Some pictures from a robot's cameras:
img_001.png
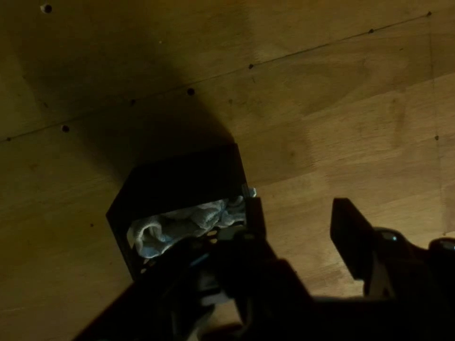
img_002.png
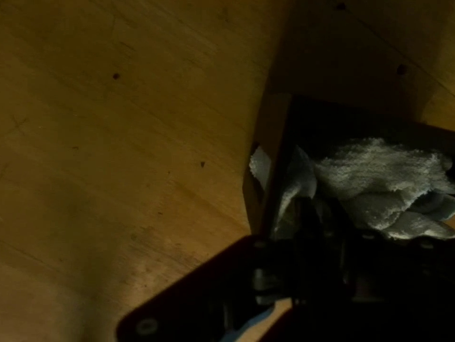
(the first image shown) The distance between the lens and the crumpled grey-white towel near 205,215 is 36.3 cm.
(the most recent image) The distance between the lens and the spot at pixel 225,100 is 27.5 cm.
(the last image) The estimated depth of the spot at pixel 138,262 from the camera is 30.5 cm.
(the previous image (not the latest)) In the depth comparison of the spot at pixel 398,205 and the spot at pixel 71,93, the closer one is the spot at pixel 71,93.
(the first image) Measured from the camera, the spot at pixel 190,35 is 39.5 cm away.
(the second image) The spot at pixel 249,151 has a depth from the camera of 28.3 cm.
